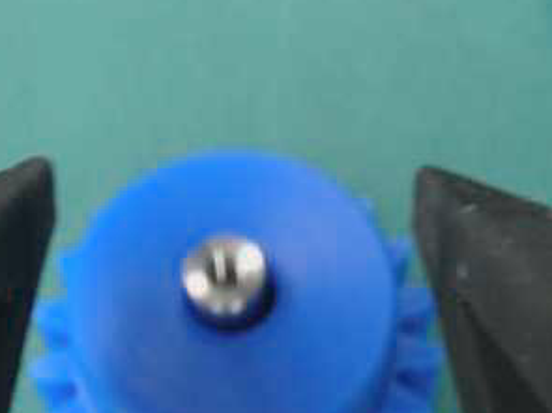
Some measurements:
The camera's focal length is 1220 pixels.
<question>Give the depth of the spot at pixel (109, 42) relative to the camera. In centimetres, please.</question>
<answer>Around 25.9 cm.</answer>
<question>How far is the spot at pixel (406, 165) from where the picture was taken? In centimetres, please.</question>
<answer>Around 24.3 cm.</answer>
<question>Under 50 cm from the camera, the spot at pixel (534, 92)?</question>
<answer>Yes.</answer>
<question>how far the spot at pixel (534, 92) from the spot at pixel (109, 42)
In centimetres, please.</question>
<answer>Around 9.0 cm.</answer>
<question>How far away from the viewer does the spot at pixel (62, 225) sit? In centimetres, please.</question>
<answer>Around 23.7 cm.</answer>
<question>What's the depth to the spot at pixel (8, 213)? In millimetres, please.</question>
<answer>Around 135 mm.</answer>
